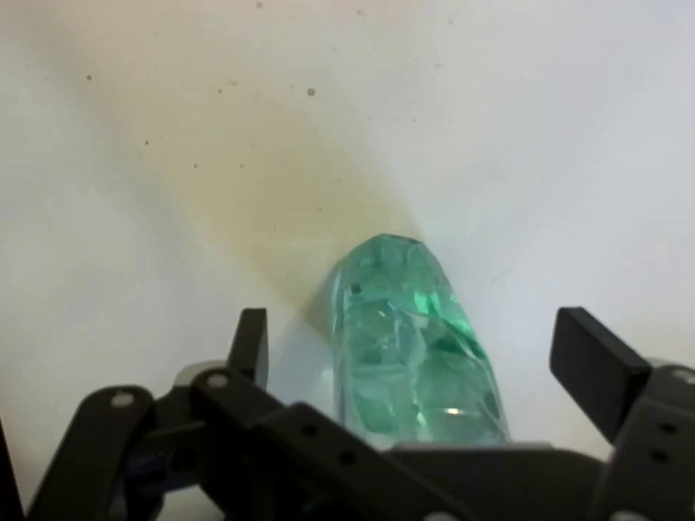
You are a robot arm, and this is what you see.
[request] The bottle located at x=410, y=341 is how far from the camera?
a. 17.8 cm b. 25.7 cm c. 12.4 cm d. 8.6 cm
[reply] a.
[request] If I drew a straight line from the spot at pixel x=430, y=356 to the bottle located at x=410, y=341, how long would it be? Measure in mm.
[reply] 8 mm
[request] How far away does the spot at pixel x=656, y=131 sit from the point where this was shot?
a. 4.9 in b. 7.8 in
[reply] b.
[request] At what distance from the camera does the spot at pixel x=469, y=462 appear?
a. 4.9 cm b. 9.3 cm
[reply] b.
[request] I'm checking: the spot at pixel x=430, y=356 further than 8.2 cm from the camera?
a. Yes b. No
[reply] a.
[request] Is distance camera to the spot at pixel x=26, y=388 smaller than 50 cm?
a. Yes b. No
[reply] a.
